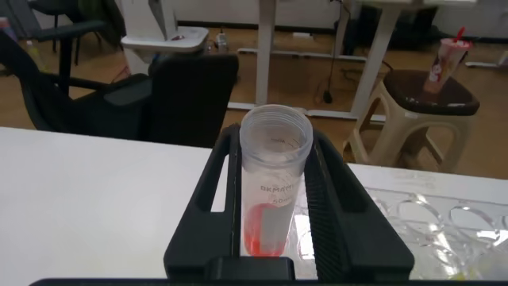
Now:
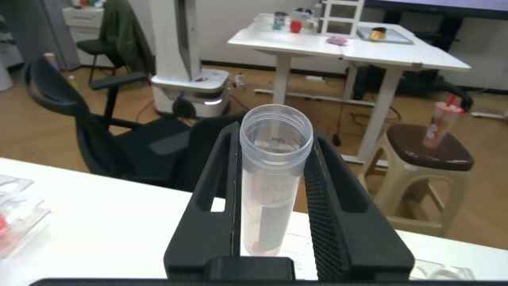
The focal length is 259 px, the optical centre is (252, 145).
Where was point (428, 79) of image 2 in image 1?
[421, 29]
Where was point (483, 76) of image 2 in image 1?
[478, 24]
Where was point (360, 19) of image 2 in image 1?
out of view
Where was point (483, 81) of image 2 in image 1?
[478, 29]
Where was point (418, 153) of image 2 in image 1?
[419, 99]
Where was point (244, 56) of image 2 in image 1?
[225, 14]
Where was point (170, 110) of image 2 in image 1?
[146, 74]
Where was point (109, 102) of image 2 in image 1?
[64, 57]
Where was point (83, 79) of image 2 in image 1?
[47, 47]
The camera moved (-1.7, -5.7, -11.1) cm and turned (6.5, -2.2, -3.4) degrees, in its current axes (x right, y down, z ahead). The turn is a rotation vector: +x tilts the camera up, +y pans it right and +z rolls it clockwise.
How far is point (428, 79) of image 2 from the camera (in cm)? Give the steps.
Match in image 1: (421, 29)
Lens distortion: small
With the camera's turn undone = (421, 29) rotated by (-6.5, 2.2, 3.4) degrees = (434, 70)
Parallax in y = 70 − 79 = -9 px, too small to triangulate
Depth ≈ 258.4 cm
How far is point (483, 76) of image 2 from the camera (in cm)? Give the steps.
Match in image 1: (478, 24)
Lens distortion: small
With the camera's turn undone = (478, 24) rotated by (-6.5, 2.2, 3.4) degrees = (492, 68)
Parallax in x = 492 − 483 = 9 px, too small to triangulate
Depth ≈ 275.1 cm
